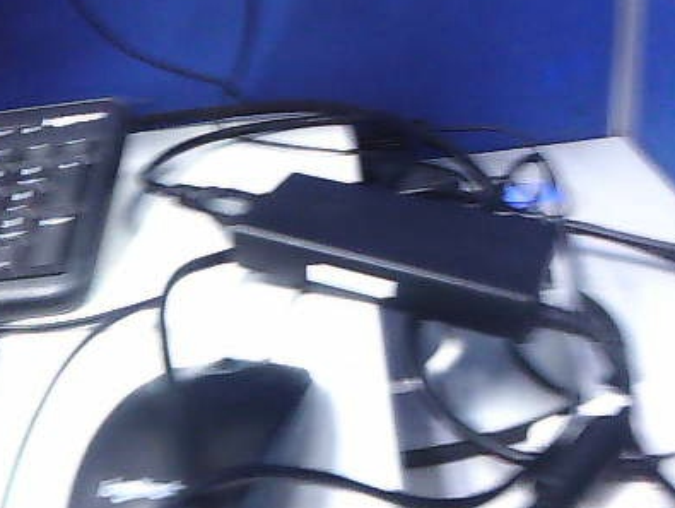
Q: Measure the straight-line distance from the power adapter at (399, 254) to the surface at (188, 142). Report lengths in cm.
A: 21.1
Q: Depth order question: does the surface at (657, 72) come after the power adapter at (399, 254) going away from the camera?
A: yes
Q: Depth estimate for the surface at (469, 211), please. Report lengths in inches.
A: 13.3
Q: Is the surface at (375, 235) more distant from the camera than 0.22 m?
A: yes
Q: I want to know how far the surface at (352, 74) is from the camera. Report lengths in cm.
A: 55.3
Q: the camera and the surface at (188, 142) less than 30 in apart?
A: yes
